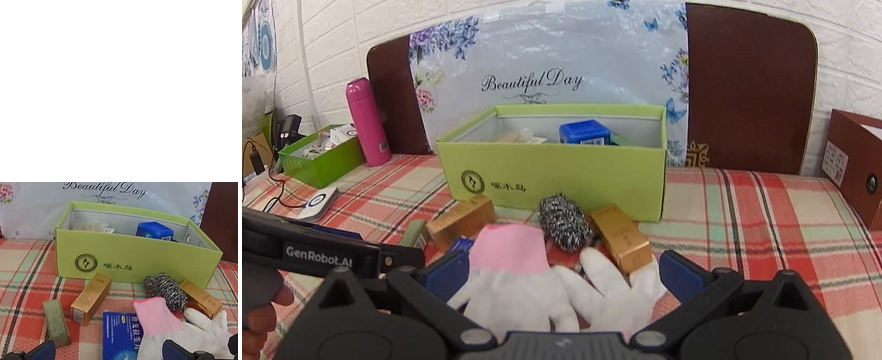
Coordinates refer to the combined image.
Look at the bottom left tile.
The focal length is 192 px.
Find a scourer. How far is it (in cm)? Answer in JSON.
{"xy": [164, 289], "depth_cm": 27.9}
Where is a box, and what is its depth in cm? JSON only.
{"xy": [131, 260], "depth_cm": 29.5}
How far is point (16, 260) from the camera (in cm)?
33.5
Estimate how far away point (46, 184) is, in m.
0.34
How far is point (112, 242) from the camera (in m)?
0.27
